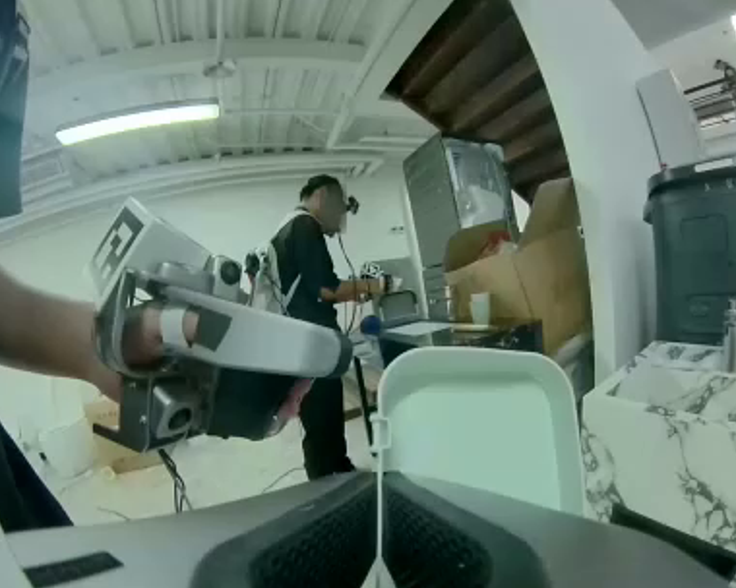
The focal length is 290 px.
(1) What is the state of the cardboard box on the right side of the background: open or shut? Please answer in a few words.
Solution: It is open.
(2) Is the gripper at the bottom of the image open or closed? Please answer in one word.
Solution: Closed
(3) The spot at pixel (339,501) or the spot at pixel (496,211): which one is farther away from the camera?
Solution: spot at pixel (496,211)
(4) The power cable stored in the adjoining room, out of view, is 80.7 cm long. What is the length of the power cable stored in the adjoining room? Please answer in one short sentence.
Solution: The power cable is 80.7 cm long.
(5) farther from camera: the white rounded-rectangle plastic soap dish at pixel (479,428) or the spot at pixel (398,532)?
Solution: white rounded-rectangle plastic soap dish at pixel (479,428)
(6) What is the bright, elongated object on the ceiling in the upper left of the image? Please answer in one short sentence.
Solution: It is a ceiling light.
